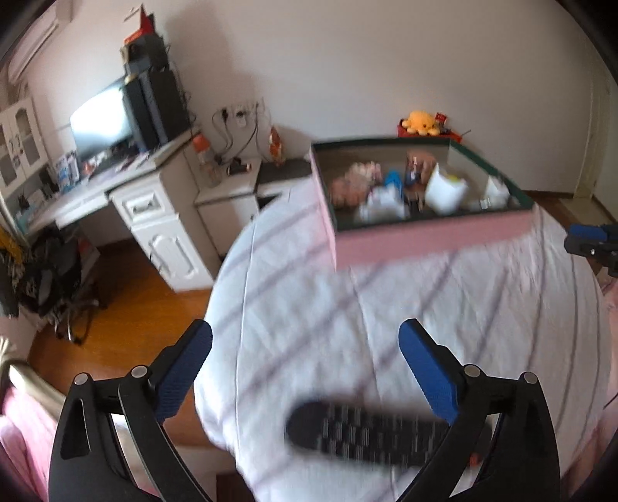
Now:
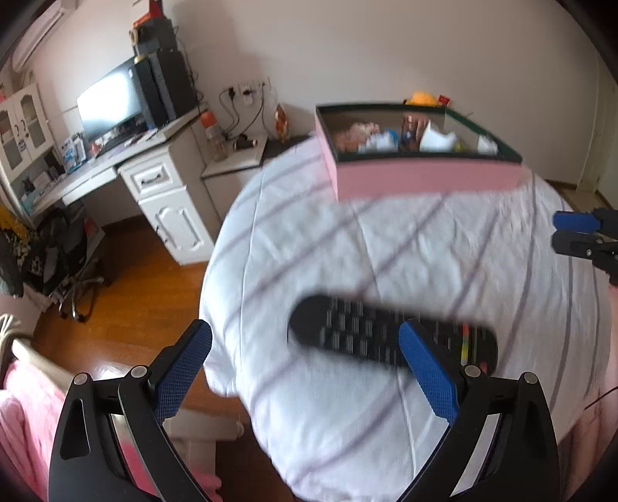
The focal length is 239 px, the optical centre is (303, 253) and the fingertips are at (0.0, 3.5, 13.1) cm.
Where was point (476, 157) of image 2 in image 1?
[486, 212]
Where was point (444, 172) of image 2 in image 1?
[452, 230]
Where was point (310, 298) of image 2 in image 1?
[306, 405]
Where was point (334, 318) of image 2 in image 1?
[330, 428]
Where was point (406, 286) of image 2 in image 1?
[407, 382]
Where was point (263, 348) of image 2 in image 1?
[261, 445]
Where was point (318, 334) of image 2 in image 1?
[314, 440]
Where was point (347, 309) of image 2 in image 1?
[344, 419]
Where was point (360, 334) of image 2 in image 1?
[356, 442]
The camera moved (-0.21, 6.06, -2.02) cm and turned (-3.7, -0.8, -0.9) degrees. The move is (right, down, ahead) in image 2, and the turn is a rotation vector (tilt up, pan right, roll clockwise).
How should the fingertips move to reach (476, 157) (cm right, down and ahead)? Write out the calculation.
Match in image 1: (486, 212)
Lens distortion: too large to triangulate
Depth by eye ~ 21.0 cm
Right of the camera ~ 20.5 cm
Down from the camera ~ -11.4 cm
Offset = (right, down, depth) - fingertips = (20.5, -11.4, 21.0) - (0.0, 3.5, 13.1) = (20.5, -14.9, 7.9) cm
Between the fingers? no
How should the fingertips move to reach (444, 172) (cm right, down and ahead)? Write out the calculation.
Match in image 1: (452, 230)
Lens distortion: too large to triangulate
Depth by eye ~ 22.7 cm
Right of the camera ~ 16.3 cm
Down from the camera ~ -9.3 cm
Offset = (right, down, depth) - fingertips = (16.3, -9.3, 22.7) - (0.0, 3.5, 13.1) = (16.3, -12.8, 9.6) cm
Between the fingers? no
